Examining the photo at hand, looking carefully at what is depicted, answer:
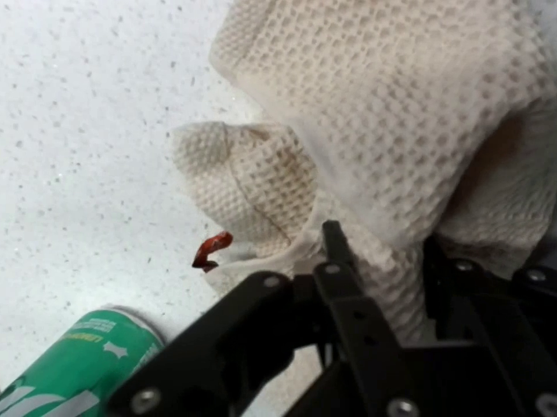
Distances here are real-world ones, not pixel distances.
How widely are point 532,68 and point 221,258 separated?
146 mm

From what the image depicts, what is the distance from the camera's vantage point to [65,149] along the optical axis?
0.692 ft

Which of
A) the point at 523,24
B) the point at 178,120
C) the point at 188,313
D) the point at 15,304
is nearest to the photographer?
the point at 523,24

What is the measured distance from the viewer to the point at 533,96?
0.365ft

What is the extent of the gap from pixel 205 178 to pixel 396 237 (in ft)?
0.274

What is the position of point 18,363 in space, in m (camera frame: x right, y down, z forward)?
(-0.164, 0.098, 0.278)

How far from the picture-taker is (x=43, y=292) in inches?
9.83

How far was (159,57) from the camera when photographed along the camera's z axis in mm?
183

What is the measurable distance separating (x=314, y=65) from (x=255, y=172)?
0.048 metres

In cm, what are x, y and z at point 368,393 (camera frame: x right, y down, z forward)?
(1.6, 3.2, 7.3)

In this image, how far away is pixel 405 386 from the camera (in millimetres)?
73

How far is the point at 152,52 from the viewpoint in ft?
0.600

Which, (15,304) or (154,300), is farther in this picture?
(15,304)

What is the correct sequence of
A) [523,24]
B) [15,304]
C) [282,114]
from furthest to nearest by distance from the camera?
[15,304] → [282,114] → [523,24]

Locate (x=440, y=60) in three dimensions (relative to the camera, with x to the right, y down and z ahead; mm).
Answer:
(48, -44, 123)

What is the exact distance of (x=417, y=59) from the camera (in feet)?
0.416

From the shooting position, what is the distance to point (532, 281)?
112 millimetres

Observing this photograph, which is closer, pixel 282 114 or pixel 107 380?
pixel 282 114

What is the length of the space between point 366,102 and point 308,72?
2.6cm

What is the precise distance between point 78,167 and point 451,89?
17.6cm

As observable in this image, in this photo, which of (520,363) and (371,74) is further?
(371,74)

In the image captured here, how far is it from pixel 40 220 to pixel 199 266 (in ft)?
0.321

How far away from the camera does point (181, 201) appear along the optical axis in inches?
8.12
